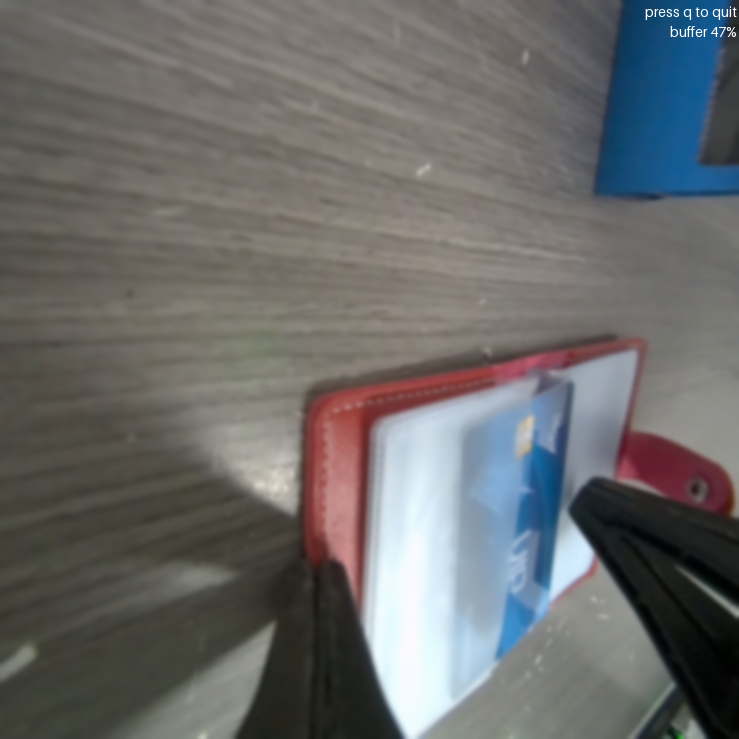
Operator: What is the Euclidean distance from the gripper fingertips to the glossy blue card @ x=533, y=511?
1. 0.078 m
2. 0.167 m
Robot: 1.
